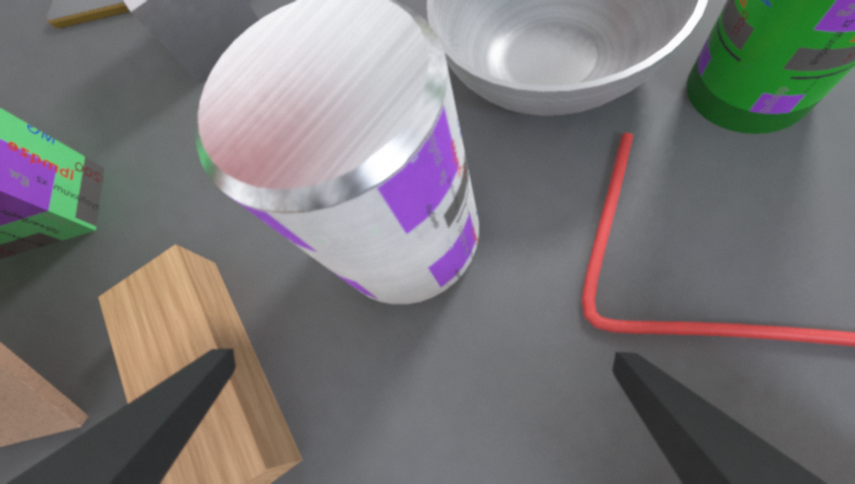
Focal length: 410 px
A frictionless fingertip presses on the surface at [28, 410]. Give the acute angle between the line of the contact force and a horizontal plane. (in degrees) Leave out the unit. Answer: 35
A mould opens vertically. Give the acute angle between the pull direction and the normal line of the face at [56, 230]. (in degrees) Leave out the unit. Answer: 90
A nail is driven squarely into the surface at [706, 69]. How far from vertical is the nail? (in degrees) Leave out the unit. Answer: 90
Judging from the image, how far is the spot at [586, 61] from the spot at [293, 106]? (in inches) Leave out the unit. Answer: 7
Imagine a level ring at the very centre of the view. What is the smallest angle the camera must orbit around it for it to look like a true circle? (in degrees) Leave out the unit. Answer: 24
